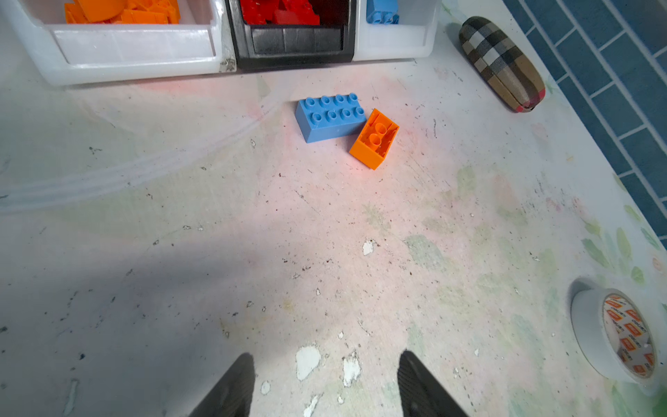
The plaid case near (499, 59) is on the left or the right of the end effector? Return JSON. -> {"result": "right"}
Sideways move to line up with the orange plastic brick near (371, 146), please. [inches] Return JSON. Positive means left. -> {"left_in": -1.8}
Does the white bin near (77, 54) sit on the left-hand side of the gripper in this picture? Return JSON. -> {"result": true}
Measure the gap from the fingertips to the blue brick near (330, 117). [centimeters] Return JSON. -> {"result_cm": 18.5}
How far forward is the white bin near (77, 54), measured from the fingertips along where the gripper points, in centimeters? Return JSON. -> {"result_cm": 11.6}
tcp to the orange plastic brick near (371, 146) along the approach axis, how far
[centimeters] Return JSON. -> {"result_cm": 17.2}
